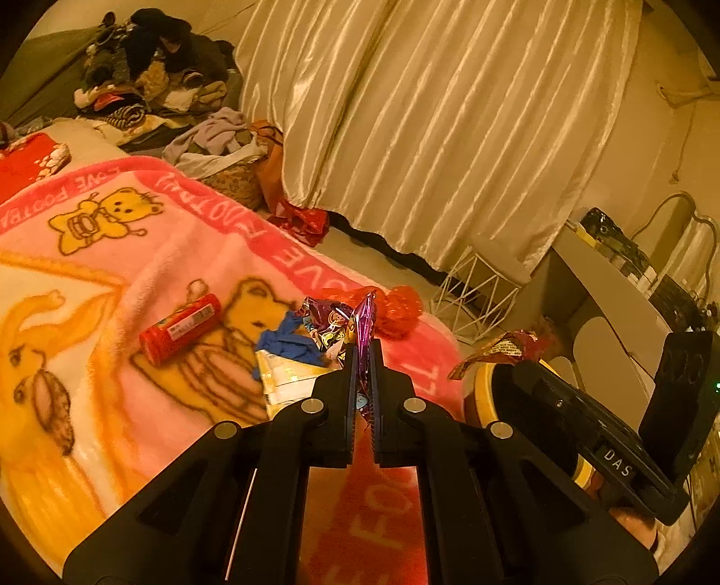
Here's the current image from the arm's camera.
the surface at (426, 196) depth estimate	133 cm
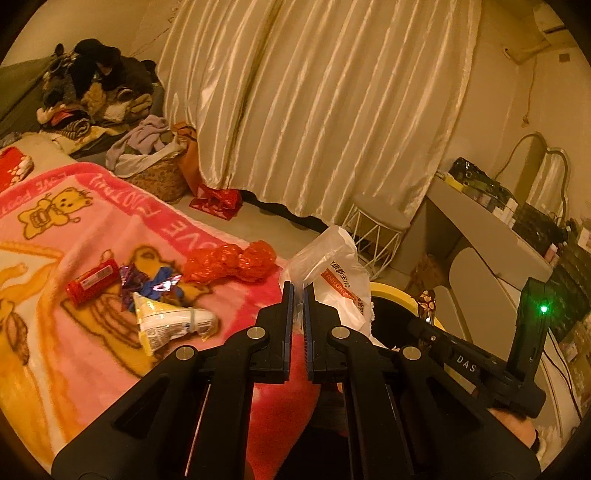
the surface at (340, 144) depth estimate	129 cm
